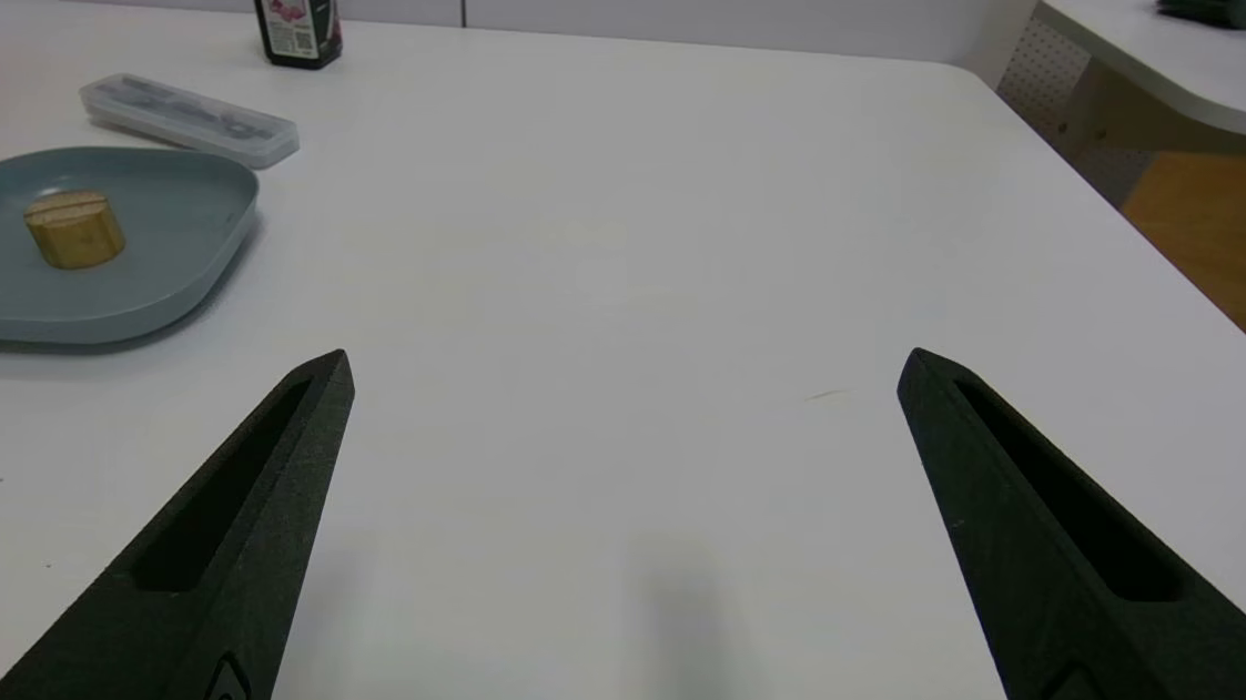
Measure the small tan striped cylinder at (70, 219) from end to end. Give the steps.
Actual size ≈ 3.4 cm
Endpoints: (59, 192), (89, 266)
Apparent size = √((89 − 59)² + (266 − 192)²) = 80 px
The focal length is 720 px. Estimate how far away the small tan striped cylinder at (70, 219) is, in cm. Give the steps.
Depth = focal length × actual size / apparent size = 720 × 3.4 / 80 = 30.6 cm
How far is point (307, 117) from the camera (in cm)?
43.9
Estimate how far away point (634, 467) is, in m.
0.246
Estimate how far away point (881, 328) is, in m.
0.311
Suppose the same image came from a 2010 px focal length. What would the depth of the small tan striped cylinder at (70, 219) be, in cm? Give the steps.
Depth = focal length × actual size / apparent size = 2010 × 3.4 / 80 = 85.4 cm
